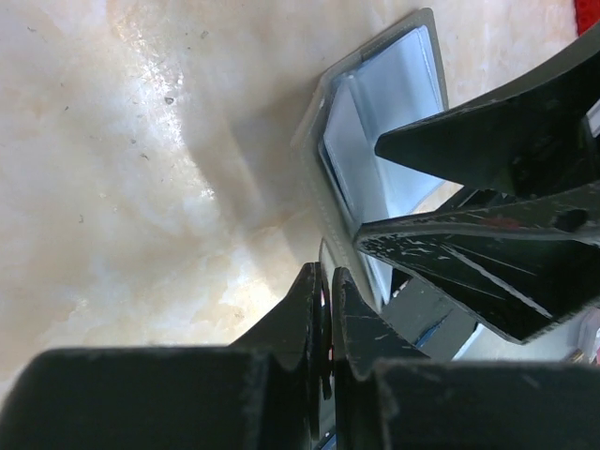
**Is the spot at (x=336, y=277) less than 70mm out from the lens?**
Nope

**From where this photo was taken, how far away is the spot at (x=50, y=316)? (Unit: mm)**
About 147mm.

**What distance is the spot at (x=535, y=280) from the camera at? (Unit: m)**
It's roughly 0.144m from the lens.

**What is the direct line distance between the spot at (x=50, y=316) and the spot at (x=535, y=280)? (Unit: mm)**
Just about 175mm.

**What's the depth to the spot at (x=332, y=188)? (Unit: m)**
Close to 0.157m.

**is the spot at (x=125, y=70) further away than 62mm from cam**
Yep

